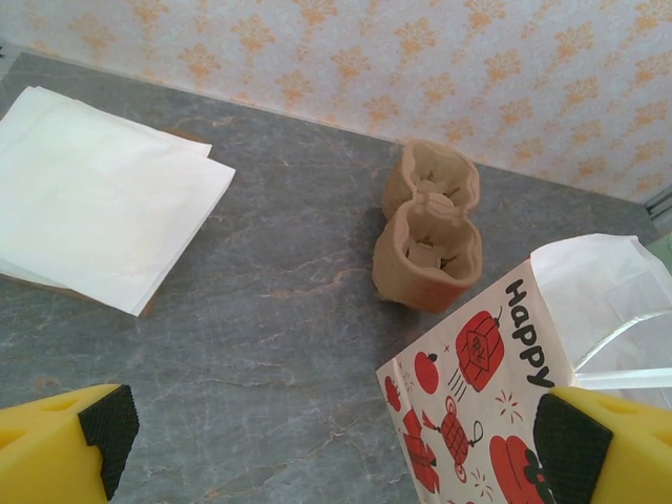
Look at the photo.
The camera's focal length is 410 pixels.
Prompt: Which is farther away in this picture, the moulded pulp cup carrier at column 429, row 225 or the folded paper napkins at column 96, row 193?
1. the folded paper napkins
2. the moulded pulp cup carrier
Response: 2. the moulded pulp cup carrier

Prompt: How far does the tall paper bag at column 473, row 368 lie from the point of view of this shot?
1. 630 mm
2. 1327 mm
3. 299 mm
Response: 3. 299 mm

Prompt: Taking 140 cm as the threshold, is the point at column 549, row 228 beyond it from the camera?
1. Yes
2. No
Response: 2. No

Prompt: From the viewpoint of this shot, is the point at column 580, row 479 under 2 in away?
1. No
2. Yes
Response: 1. No

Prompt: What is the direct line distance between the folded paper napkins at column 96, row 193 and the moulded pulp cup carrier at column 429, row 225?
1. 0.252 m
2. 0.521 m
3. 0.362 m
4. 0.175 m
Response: 3. 0.362 m

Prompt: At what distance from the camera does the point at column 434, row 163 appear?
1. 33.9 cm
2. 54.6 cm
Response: 2. 54.6 cm

